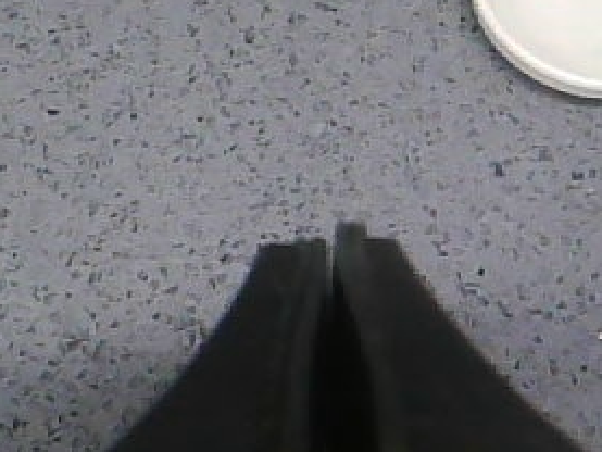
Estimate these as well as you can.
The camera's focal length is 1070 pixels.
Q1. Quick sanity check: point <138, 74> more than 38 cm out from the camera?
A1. No

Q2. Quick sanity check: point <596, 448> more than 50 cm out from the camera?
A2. No

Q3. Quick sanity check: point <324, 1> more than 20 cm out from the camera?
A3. Yes

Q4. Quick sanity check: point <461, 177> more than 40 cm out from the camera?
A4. No

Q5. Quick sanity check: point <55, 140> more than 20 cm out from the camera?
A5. Yes

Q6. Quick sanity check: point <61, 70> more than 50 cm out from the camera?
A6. No

